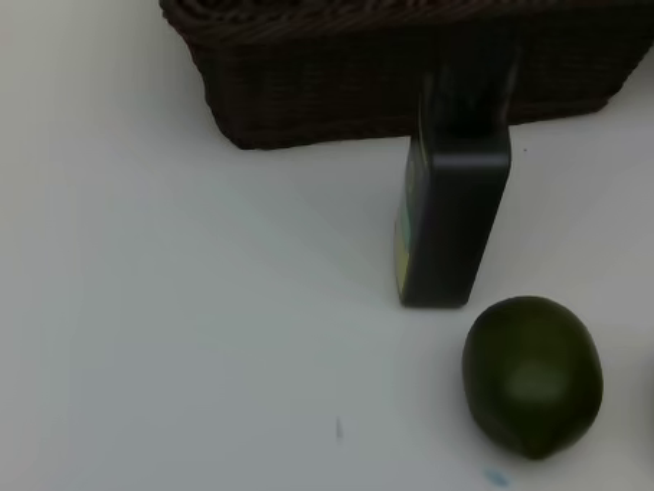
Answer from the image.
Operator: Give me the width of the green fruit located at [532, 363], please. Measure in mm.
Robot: ~58 mm
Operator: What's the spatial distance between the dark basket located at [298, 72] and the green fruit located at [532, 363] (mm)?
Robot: ~197 mm
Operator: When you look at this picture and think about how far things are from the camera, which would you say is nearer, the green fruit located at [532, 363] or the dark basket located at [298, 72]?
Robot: The green fruit
